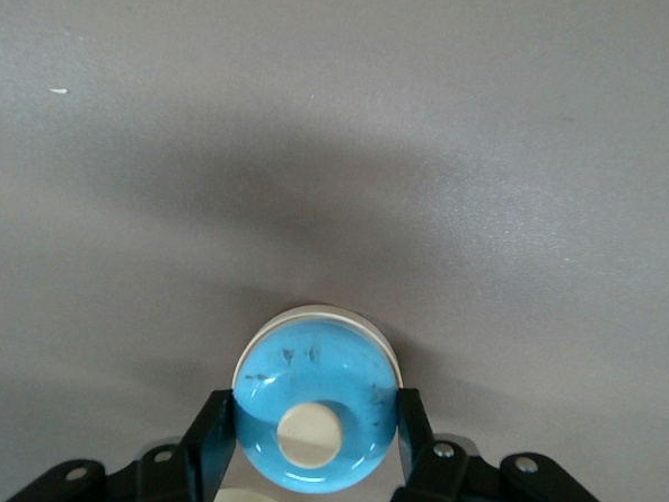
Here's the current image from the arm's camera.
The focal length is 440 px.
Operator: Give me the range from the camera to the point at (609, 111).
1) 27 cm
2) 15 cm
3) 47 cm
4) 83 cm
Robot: 2
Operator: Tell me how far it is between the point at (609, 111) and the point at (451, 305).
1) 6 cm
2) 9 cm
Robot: 2
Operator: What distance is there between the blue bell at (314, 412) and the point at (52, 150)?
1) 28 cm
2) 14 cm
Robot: 2
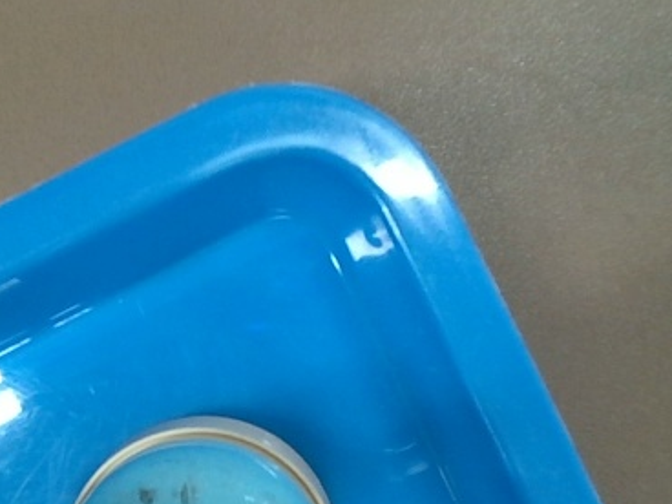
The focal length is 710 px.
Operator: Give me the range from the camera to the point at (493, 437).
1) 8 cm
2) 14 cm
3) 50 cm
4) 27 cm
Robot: 2
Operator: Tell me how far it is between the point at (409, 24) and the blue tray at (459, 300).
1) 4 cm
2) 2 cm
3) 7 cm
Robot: 3
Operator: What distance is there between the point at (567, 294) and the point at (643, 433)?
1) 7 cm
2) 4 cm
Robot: 2
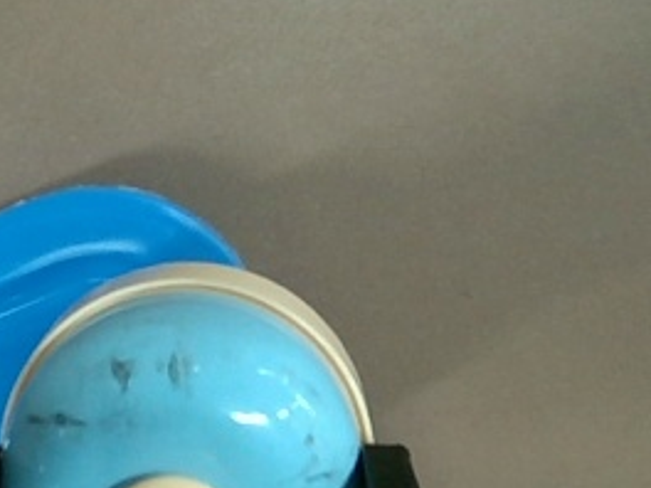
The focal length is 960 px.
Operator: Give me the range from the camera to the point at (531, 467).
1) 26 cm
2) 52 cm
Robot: 1
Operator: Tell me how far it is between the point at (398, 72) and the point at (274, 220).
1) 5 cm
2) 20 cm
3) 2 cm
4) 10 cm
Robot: 1
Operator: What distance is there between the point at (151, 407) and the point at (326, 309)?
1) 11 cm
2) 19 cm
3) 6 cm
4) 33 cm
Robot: 1
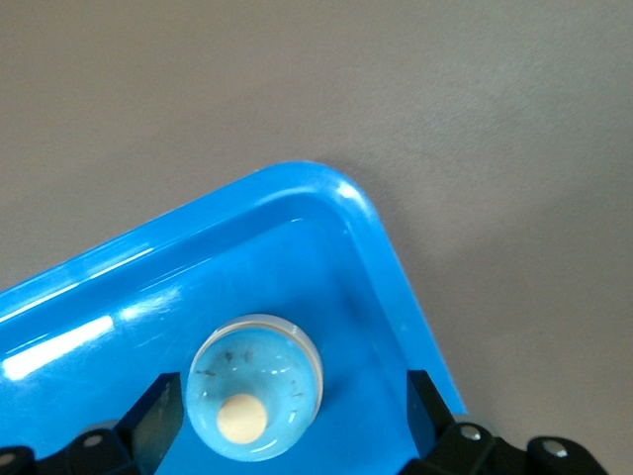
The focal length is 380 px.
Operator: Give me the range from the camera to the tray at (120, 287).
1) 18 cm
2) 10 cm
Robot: 1
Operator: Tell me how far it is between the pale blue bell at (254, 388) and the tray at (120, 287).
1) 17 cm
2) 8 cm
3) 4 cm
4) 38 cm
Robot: 2
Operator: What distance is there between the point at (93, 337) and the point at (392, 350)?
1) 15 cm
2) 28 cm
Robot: 1
